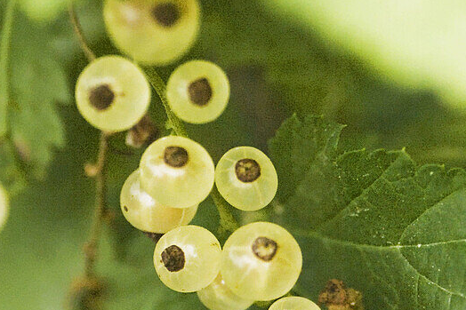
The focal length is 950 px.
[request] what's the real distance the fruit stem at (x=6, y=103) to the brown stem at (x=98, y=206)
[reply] About 0.016 meters
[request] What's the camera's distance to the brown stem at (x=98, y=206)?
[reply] About 0.109 meters
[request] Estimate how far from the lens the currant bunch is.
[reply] About 0.096 meters
